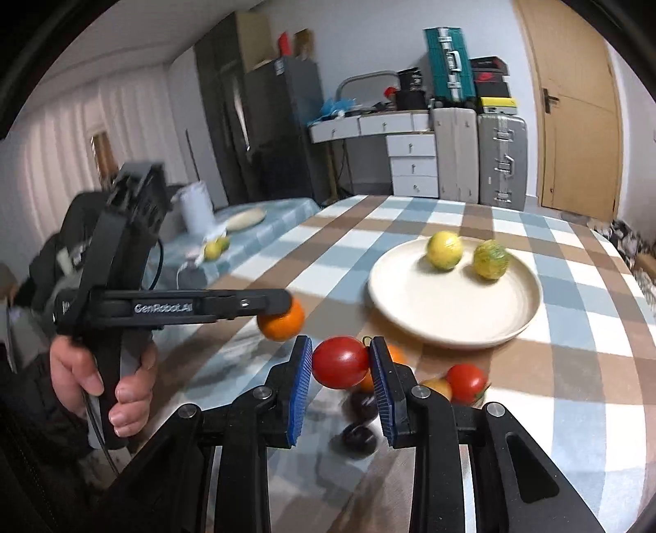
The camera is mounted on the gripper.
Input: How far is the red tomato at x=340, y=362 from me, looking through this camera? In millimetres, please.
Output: 115
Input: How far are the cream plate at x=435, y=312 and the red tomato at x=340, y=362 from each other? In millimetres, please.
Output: 164
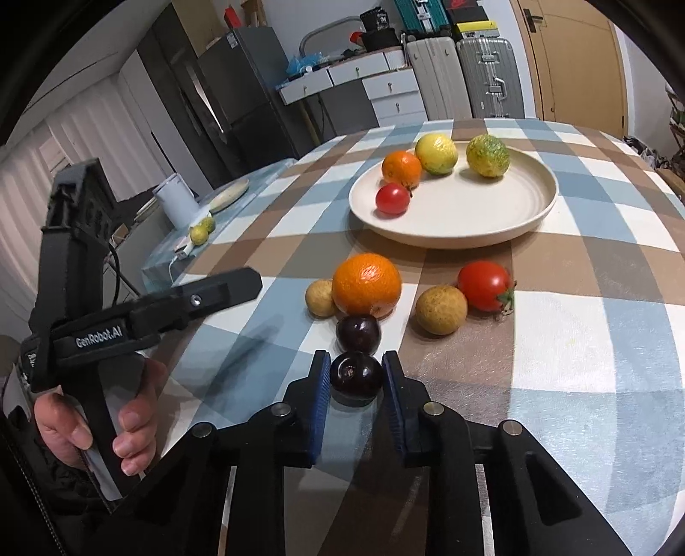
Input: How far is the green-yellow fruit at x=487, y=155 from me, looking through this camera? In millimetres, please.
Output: 202
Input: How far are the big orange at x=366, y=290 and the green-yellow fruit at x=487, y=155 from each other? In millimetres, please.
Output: 190
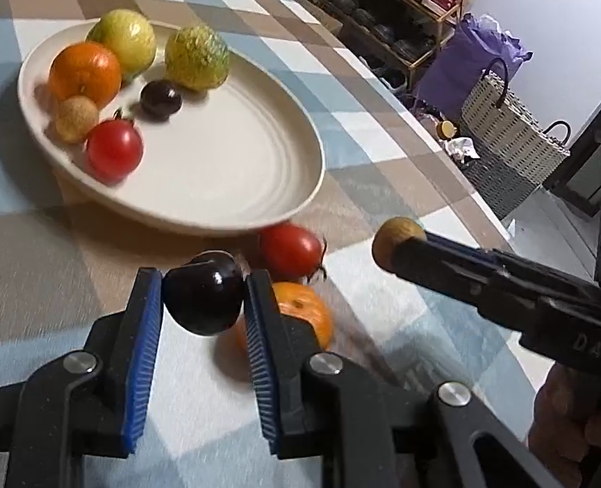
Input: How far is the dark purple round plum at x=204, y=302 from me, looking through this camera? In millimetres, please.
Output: 116
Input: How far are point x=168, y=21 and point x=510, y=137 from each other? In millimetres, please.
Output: 1022
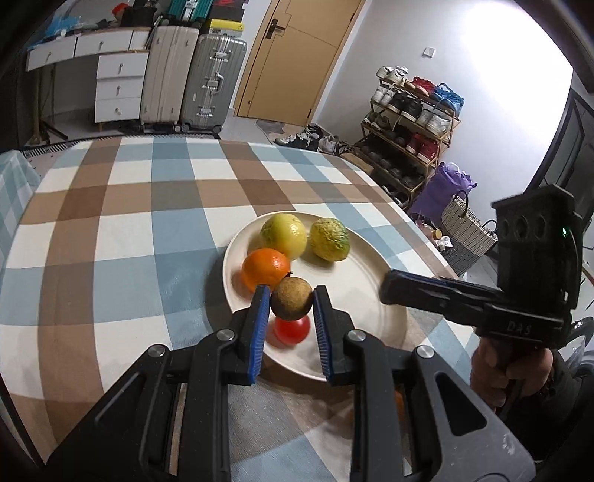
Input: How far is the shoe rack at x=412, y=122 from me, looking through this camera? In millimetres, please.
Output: 1349
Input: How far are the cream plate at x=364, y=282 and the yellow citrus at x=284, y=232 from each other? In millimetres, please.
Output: 123
